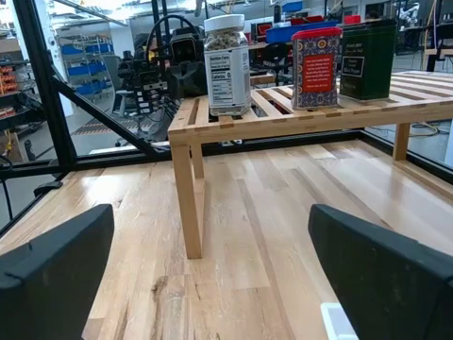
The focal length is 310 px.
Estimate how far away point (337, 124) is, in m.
0.316
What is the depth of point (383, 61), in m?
0.323
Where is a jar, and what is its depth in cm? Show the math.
Position in the image: (226, 43)
Opposite edges: (206, 66), (247, 63)
Apparent span = sqrt((247 - 206)^2 + (66 - 63)^2) = 41 px
Real span ≈ 4.6 cm
Depth = focal length * real span / apparent span = 310 * 4.6 / 41 = 34.8 cm
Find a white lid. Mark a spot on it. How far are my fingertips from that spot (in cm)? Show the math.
Where the fingertips would meet: pixel (215, 222), depth ≈ 10.9 cm
White lid: pixel (230, 20), depth ≈ 32.5 cm
Ahead = object depth - fingertip depth = 32.5 - 10.9 = 21.6 cm
Right of the fingertips ≈ 3.7 cm
Down from the fingertips ≈ -17.7 cm
Total distance = sqrt(ahead^2 + right^2 + down^2) = sqrt(21.6^2 + 3.7^2 + (-17.7)^2) = 28.2 cm
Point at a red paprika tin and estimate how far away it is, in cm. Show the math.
Position in the image: (316, 42)
Opposite edges: (317, 29), (318, 107)
Apparent span = sqrt((318 - 317)^2 + (107 - 29)^2) = 78 px
Real span ≈ 8.0 cm
Depth = focal length * real span / apparent span = 310 * 8.0 / 78 = 31.8 cm
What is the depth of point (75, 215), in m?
0.547
